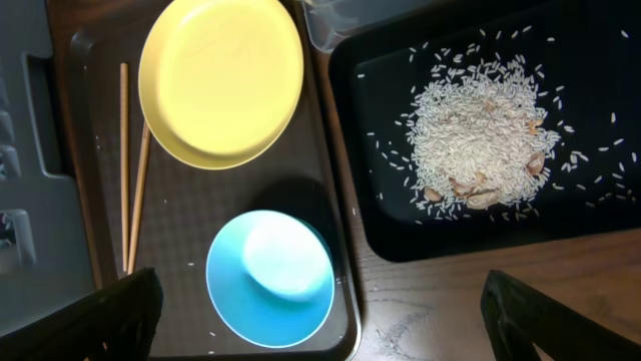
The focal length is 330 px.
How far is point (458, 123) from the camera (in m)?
0.275
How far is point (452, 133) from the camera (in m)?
0.277
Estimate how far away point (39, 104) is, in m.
0.382
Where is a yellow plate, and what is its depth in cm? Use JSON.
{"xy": [221, 75], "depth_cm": 33.7}
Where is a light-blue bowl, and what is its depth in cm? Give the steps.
Location: (274, 320)
Opposite edges: (206, 279), (333, 279)
Size in the image = 333 - 206 = 127 px
Physical size ≈ 11.6 cm
Distance = focal length × physical size / size in the image = 330 × 11.6 / 127 = 30.1 cm
